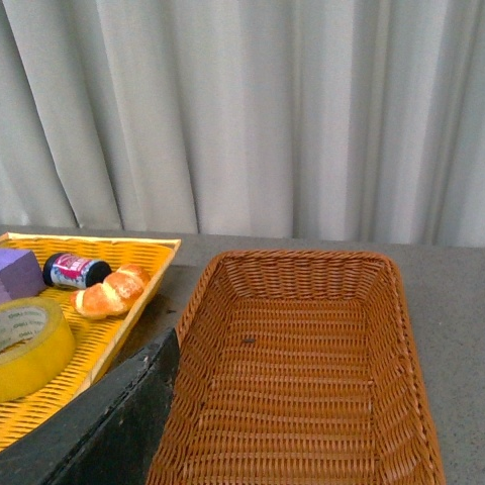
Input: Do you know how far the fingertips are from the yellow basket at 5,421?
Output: 0.440 metres
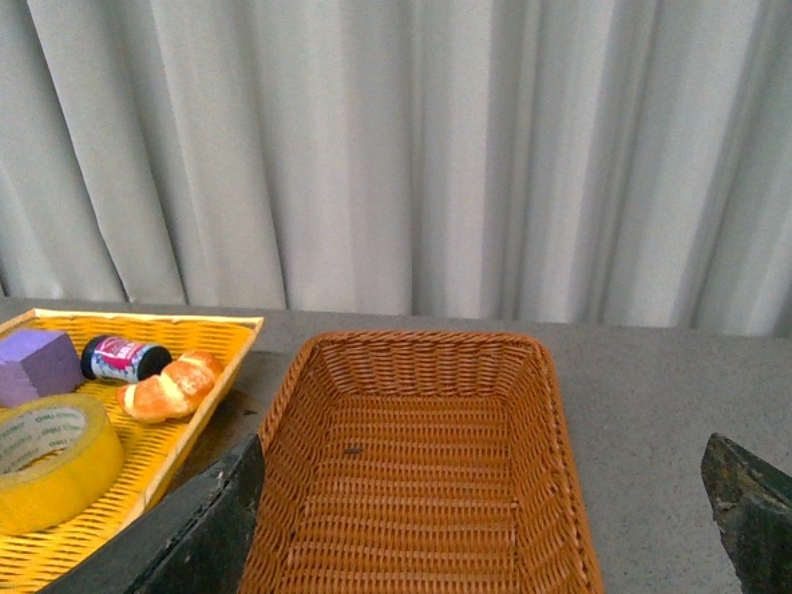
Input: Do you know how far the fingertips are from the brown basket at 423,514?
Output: 0.340 metres
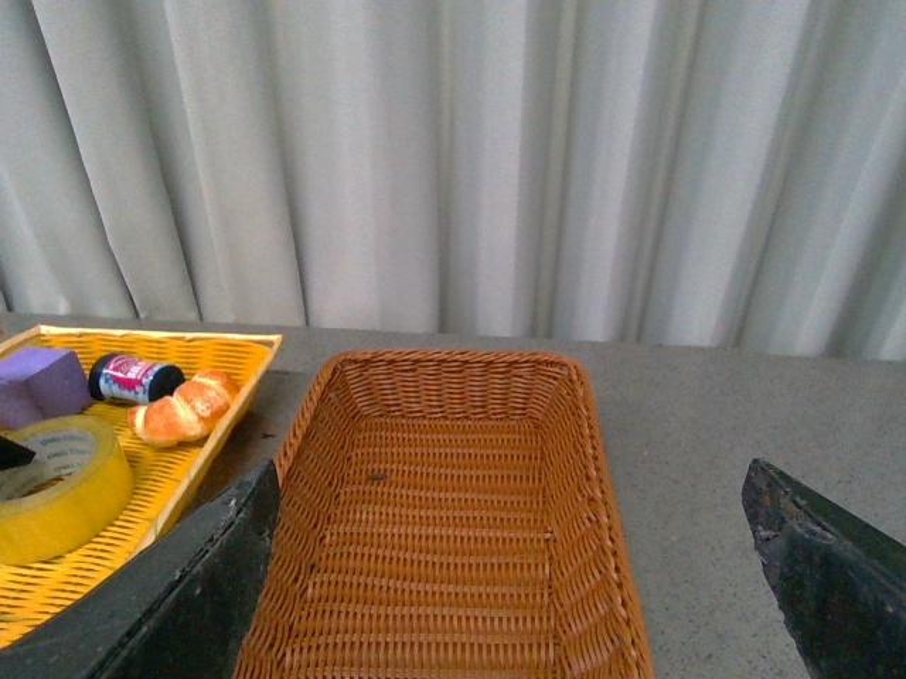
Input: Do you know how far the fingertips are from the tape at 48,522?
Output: 0.432 metres
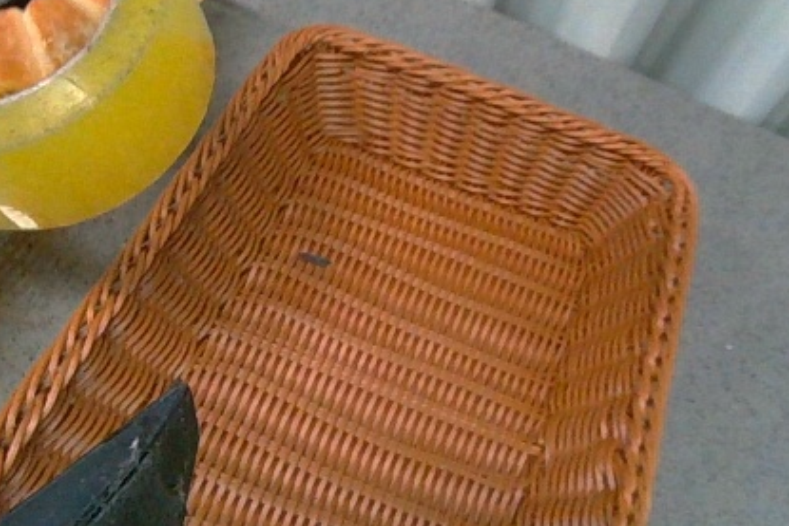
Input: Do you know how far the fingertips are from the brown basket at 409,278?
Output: 0.305 metres
